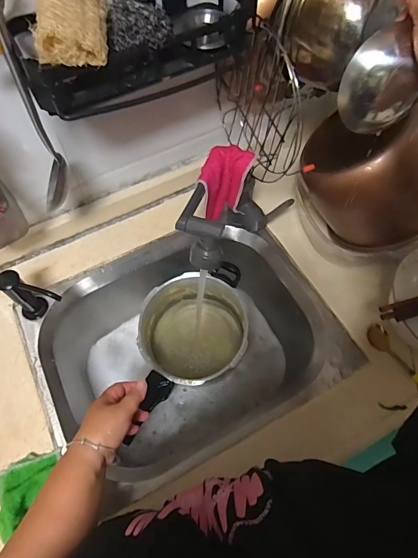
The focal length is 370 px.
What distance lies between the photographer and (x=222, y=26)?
18.14 inches

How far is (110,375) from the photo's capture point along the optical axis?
802 mm

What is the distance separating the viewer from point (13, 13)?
17.03 inches

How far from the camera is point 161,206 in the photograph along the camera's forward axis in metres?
0.789

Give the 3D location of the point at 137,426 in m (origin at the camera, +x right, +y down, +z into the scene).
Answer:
(-0.108, 0.221, 0.546)

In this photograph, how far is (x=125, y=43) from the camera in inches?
16.44

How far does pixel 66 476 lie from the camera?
41.0 centimetres

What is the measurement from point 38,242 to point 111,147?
0.233m

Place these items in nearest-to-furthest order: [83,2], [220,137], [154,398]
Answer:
1. [83,2]
2. [154,398]
3. [220,137]

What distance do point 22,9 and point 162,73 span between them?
179mm

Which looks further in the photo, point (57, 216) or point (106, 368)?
point (106, 368)

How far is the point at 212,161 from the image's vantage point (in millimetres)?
611

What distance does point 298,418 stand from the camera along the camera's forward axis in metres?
0.570

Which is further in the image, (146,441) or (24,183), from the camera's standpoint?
(146,441)

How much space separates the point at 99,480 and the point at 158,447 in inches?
12.01

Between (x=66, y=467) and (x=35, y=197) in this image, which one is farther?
(x=35, y=197)

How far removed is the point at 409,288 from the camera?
553 millimetres

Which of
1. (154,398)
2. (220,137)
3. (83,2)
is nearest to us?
(83,2)

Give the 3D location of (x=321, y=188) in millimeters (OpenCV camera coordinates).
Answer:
(183, -148, 603)

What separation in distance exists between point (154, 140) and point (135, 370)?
486 millimetres

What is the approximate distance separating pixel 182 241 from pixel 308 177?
0.260 meters

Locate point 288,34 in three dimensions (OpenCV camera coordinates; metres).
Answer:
(0.098, -0.302, 0.456)

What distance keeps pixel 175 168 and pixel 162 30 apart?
0.367 m
